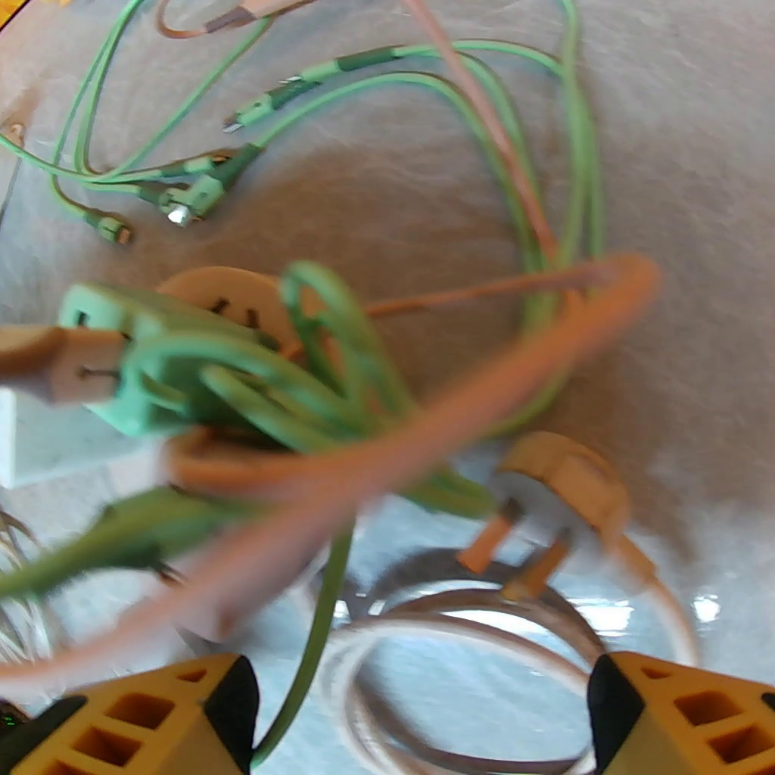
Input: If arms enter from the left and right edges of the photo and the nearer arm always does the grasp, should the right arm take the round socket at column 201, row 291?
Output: No
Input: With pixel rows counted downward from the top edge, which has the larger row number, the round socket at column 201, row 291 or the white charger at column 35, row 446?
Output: The white charger
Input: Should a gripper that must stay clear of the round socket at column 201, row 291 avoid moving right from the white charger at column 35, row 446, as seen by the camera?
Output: Yes
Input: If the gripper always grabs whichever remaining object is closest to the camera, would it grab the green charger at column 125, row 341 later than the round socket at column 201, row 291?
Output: No
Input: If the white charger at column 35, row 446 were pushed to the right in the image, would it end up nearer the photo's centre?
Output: Yes
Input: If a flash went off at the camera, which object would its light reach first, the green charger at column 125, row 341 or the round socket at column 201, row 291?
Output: The green charger
